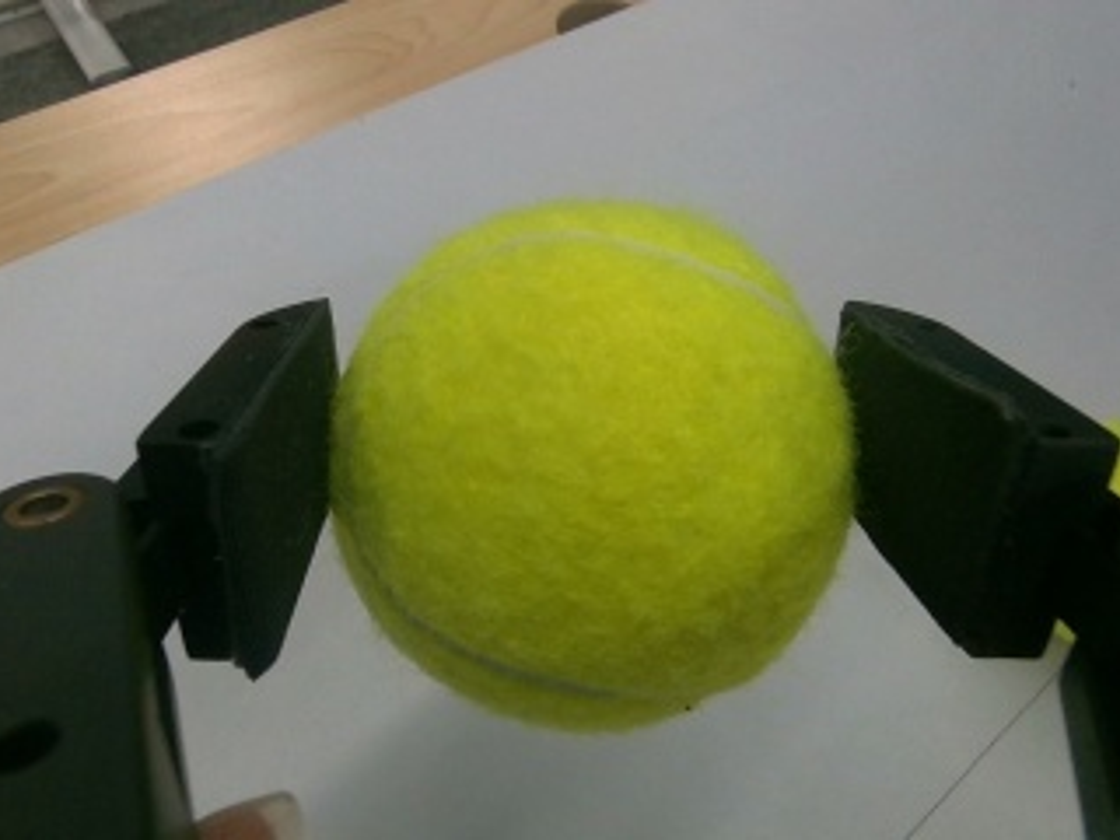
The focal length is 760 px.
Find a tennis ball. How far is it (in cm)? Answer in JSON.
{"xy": [589, 463], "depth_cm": 8.5}
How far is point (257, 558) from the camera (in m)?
0.082
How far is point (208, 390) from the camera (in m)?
0.085
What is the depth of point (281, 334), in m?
0.098
